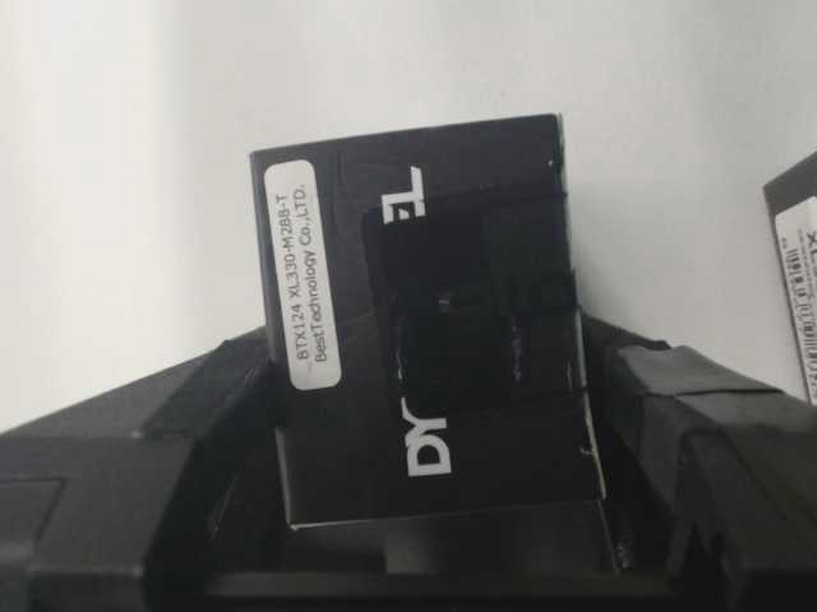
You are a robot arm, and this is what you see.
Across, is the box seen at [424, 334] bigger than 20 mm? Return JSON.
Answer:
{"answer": true}
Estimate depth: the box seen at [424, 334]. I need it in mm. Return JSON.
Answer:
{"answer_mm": 115}
